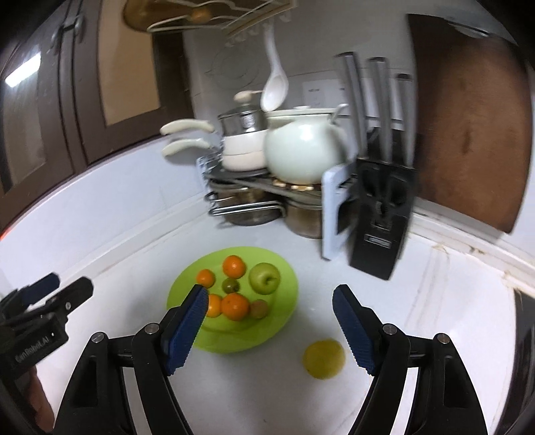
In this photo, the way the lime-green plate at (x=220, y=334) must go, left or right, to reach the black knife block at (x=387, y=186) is right.
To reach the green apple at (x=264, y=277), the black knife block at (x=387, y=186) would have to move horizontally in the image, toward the left.
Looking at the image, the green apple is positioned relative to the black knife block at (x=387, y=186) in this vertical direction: down.
